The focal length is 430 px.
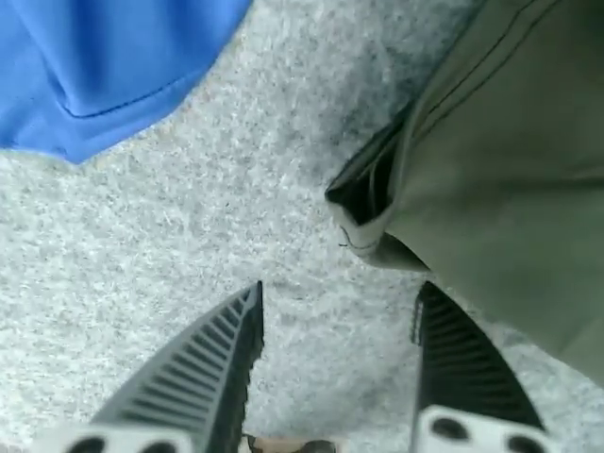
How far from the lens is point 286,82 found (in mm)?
132

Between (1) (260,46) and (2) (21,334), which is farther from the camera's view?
(2) (21,334)

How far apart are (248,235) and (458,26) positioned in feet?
0.325

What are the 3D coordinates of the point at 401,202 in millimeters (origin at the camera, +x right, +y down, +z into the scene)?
(41, -8, 162)

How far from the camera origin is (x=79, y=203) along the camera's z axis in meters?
0.156

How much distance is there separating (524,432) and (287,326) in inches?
5.31

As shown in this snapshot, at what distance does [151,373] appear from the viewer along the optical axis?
9.0 centimetres

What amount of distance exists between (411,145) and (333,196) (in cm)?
3.1

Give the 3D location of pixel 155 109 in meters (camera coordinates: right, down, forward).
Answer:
(-0.043, -0.036, 0.137)

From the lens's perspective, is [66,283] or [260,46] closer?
[260,46]

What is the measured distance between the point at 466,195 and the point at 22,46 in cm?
15.4

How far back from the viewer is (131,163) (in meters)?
0.148

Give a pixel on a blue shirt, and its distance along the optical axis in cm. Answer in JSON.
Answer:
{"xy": [114, 66], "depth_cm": 12.7}

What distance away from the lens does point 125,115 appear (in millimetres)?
137

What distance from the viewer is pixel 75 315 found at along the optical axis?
18.9cm

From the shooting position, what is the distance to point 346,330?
0.203 meters

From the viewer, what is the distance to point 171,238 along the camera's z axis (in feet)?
0.549

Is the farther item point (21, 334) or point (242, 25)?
point (21, 334)
